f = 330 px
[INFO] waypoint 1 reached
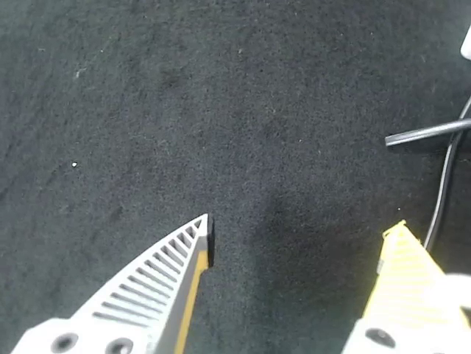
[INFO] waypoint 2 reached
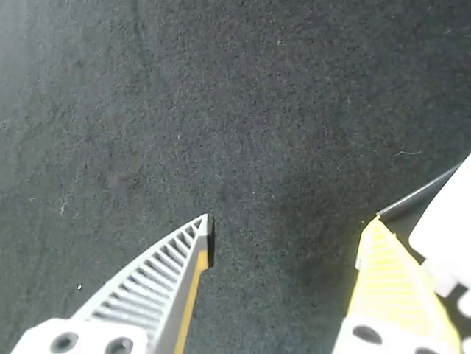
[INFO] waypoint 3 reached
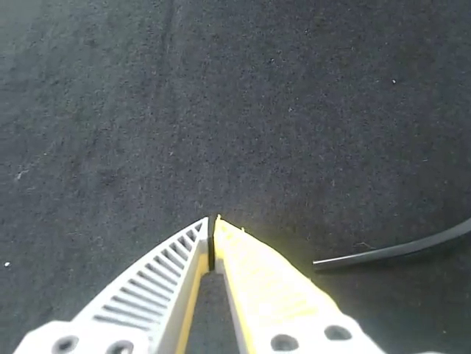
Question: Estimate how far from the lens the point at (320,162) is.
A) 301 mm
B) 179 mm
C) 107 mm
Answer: B

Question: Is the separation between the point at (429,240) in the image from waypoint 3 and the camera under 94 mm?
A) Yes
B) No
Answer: B

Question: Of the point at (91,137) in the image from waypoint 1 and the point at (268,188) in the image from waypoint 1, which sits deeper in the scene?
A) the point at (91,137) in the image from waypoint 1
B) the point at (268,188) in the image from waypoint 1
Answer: A

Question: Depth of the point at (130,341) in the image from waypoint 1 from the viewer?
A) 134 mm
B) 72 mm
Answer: B

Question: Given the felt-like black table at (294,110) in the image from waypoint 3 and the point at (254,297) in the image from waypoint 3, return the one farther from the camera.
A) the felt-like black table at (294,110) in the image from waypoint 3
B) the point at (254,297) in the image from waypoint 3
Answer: A

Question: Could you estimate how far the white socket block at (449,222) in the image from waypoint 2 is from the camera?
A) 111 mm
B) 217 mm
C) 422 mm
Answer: A

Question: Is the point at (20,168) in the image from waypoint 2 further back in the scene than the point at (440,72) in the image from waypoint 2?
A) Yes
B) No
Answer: A

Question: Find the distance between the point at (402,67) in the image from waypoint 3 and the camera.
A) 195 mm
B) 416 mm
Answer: A

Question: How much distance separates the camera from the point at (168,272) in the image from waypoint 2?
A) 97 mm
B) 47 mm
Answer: A

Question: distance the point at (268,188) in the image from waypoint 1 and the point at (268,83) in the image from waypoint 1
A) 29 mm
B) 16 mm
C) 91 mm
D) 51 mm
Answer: D

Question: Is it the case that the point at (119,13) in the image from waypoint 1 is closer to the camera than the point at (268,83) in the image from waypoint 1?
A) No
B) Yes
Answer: A

